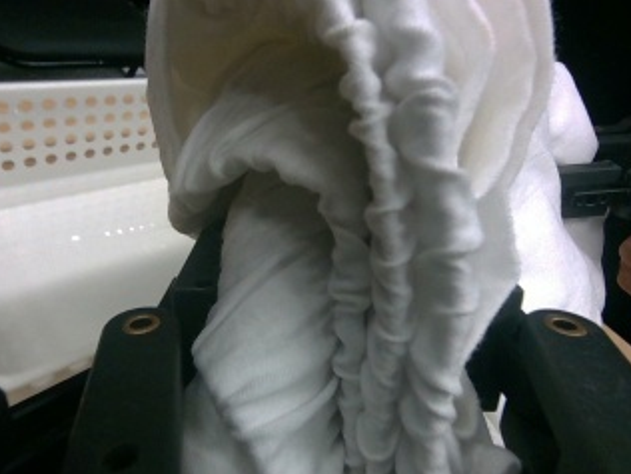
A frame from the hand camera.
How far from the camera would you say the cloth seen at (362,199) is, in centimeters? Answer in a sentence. Looking through the camera, the cloth seen at (362,199) is about 6.5 cm away.
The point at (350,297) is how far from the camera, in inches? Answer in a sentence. The depth of the point at (350,297) is 2.7 in.
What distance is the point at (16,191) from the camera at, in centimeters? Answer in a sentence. From where the picture was taken, the point at (16,191) is about 31.6 cm away.
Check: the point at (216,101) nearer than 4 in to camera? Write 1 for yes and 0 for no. 1
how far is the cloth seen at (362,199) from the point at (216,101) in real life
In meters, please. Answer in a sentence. Going straight from the point at (216,101) to the cloth seen at (362,199) covers 0.035 m.
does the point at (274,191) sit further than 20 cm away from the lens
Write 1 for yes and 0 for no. 0
